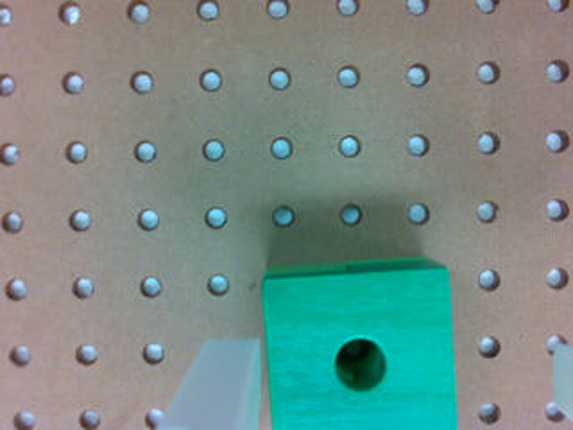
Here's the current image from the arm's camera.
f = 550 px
Q1. Farther one, pixel [389, 330] or pixel [43, 97]? Format: JSON
A1. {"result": "pixel [43, 97]"}

Q2. Less than 51 cm between the lens and pixel [120, 113]? Format: JSON
A2. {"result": true}

Q3. camera to pixel [104, 402] distance pls
[cm] Format: JSON
A3. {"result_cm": 21.0}

